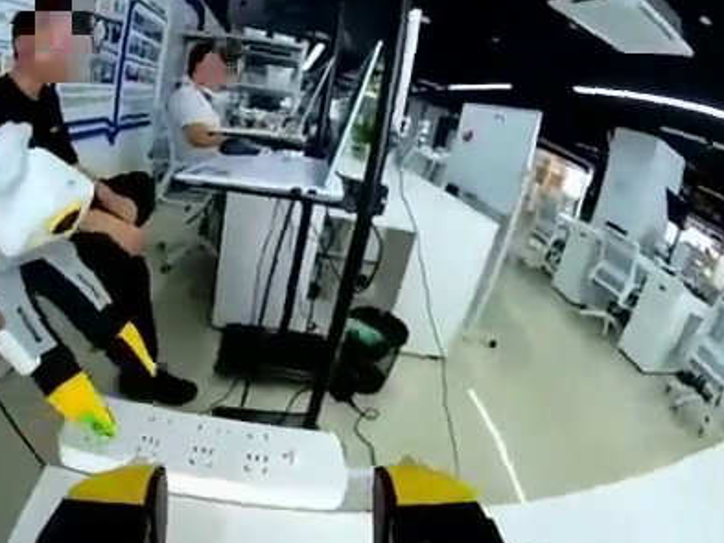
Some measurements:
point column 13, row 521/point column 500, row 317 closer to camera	point column 13, row 521
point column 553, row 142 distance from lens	4.94 m
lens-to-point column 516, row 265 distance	4.24 m
